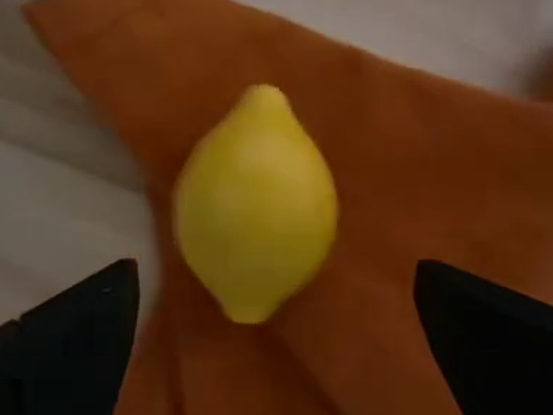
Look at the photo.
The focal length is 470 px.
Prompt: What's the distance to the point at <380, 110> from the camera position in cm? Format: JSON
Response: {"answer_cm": 14.3}

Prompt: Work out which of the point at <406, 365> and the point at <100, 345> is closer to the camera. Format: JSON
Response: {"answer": "point at <100, 345>"}

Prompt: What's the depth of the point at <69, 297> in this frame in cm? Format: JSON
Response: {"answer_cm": 8.1}

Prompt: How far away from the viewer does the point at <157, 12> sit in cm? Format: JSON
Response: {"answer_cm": 12.9}

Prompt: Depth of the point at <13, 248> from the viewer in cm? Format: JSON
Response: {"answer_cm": 13.1}

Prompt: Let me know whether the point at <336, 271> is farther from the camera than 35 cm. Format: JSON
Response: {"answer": false}

